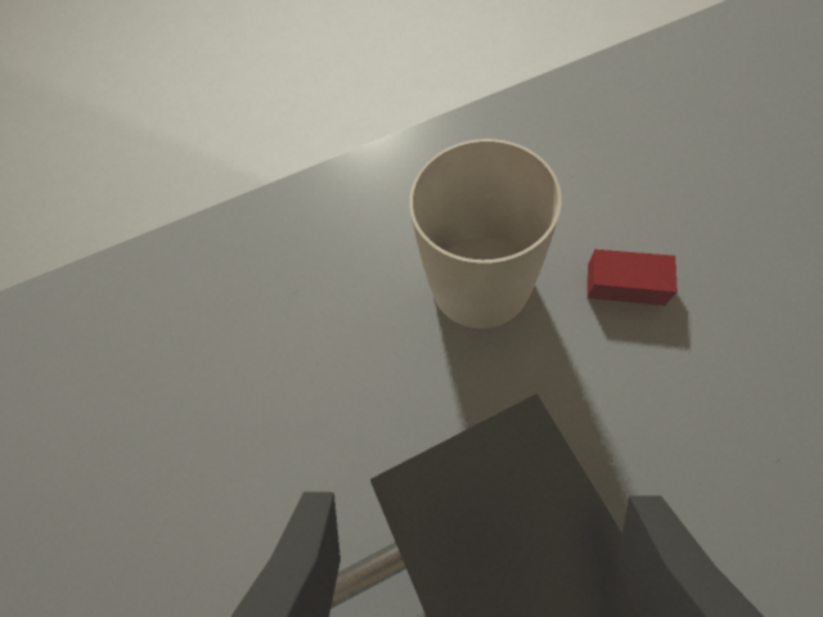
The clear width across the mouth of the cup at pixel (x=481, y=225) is 0.053 m.
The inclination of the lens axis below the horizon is 65°.
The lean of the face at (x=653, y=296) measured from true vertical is 1°.
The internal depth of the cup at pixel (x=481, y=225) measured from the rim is 0.065 m.
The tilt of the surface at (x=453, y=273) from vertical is 1°.
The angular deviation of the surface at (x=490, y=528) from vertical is 90°.
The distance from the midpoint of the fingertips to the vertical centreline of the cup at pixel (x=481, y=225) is 0.111 m.
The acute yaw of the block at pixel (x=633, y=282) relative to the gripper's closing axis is 9°.
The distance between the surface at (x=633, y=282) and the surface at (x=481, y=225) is 0.074 m.
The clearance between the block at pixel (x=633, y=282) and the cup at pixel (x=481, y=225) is 0.025 m.
